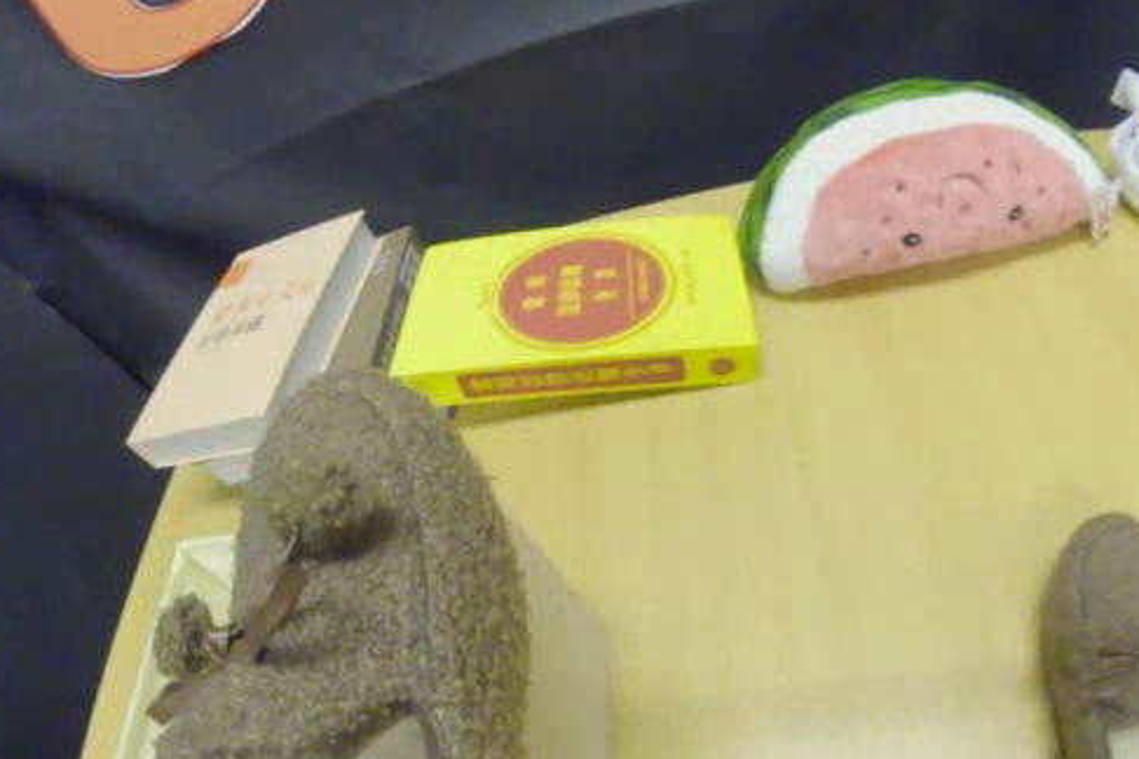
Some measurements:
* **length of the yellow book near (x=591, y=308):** 26 centimetres
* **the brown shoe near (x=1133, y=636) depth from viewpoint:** 24 centimetres
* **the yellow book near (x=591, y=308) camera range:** 54 centimetres
